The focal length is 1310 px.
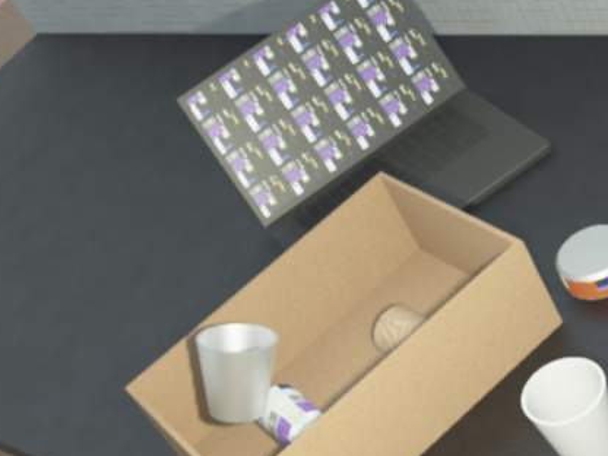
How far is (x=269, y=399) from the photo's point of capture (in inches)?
55.36

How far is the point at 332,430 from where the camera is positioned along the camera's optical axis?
125.3 cm

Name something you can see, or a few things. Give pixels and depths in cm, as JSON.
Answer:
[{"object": "laptop", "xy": [354, 113], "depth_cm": 175.9}, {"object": "can", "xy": [598, 262], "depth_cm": 135.8}]

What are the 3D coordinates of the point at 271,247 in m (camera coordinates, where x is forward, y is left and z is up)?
(1.726, 0.043, -0.026)

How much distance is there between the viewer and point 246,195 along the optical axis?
1.743 meters

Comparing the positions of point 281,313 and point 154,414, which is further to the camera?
point 281,313

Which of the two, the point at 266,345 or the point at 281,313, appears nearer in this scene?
the point at 266,345

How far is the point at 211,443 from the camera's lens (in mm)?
1481

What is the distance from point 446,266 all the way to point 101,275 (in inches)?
22.57

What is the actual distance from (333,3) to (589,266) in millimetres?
580

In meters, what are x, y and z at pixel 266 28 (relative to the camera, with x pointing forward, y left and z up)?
(2.205, 0.063, 0.337)

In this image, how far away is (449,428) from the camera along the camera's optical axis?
1330 mm

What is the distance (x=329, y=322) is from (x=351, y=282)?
2.09 inches

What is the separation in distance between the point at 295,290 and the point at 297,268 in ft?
0.088

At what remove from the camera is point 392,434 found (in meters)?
1.294

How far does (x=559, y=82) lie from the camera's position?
170.4 centimetres

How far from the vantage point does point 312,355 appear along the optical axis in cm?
151.4
